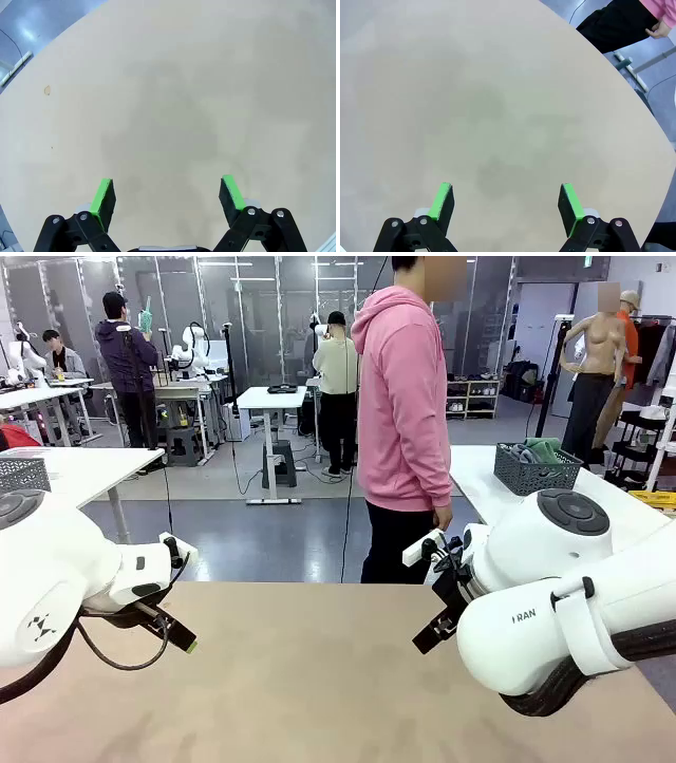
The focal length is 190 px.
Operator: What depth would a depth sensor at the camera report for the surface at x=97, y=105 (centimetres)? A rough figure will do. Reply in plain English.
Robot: From where the picture was taken, the surface at x=97, y=105 is about 27cm away.
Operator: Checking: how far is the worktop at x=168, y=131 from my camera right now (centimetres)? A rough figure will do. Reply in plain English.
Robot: From the lens, the worktop at x=168, y=131 is about 26cm away.
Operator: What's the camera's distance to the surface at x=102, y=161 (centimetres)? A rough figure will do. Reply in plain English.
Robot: The camera sees the surface at x=102, y=161 at a depth of 26cm.
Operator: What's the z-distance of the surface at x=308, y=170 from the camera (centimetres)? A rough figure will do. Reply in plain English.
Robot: Seen from the camera, the surface at x=308, y=170 lies at a depth of 23cm.
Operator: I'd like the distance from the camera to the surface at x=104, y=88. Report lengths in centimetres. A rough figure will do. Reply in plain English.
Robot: The surface at x=104, y=88 sits 28cm from the camera.
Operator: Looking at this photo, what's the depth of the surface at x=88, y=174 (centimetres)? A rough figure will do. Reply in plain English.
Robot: The z-distance from the camera to the surface at x=88, y=174 is 26cm.
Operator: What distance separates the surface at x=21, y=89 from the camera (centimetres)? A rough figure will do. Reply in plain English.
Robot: The camera is separated from the surface at x=21, y=89 by 30cm.
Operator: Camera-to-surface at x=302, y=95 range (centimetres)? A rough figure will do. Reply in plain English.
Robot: The estimated depth of the surface at x=302, y=95 from the camera is 24cm.
